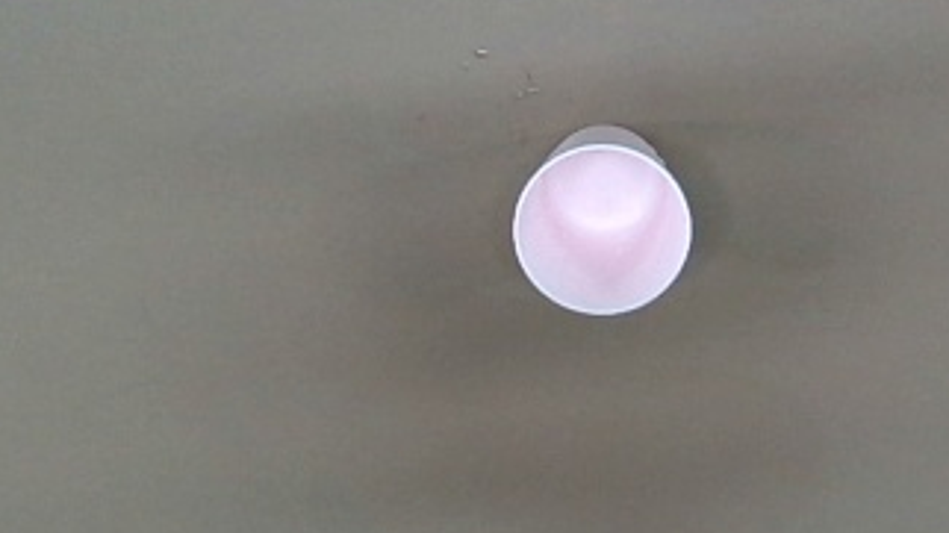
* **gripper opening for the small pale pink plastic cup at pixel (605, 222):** 8 centimetres
